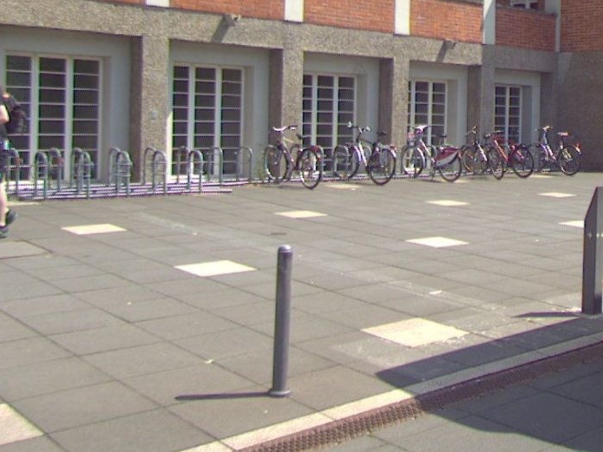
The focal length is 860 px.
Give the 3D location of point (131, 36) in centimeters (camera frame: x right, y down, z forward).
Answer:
(-299, -326, 1578)

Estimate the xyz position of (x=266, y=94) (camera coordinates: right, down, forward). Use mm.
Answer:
(-690, -2568, 17796)

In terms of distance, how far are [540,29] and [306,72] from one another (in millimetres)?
7093

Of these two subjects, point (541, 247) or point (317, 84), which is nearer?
point (541, 247)

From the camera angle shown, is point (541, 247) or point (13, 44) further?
point (13, 44)

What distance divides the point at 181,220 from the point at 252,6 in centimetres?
670

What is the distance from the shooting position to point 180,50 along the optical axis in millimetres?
16596

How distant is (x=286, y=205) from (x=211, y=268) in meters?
4.96

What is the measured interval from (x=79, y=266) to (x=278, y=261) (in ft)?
5.90

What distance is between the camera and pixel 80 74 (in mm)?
17922

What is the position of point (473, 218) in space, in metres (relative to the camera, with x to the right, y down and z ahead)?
(2.42, -0.08, 12.01)

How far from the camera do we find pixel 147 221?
11.3m

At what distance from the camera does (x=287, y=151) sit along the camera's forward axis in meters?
16.1

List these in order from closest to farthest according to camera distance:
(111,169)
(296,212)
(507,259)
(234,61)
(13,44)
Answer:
(507,259) → (296,212) → (13,44) → (111,169) → (234,61)

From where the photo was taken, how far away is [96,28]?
15167 millimetres

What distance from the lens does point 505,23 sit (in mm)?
21051

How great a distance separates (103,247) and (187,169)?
5.19 meters

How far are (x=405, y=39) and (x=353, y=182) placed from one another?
406 centimetres

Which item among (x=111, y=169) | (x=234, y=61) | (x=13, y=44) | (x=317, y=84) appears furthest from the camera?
(x=317, y=84)

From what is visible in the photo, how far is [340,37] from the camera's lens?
59.6 feet

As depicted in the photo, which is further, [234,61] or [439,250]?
[234,61]

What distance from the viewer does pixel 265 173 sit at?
16.3m

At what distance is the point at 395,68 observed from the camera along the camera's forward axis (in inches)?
753
